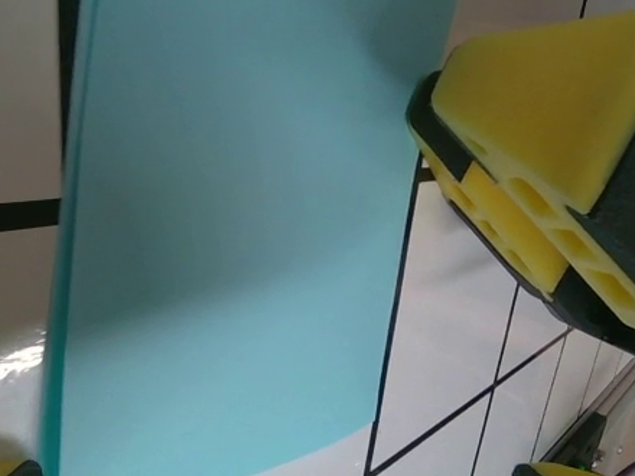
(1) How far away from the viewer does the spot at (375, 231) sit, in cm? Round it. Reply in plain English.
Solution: The z-distance from the camera to the spot at (375, 231) is 15cm.
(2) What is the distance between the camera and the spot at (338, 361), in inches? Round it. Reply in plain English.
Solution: From the lens, the spot at (338, 361) is about 6in away.
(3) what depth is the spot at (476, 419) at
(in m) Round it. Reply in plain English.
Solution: The spot at (476, 419) appears at a camera distance of 0.25m.
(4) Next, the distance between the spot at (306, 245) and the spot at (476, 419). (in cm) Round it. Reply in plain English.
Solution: Measured point to point, the spot at (306, 245) and the spot at (476, 419) are 16cm apart.
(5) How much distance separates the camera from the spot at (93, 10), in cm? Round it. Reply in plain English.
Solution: In camera coordinates, the spot at (93, 10) has a depth of 8cm.
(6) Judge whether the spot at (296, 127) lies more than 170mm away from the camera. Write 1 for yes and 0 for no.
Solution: 0
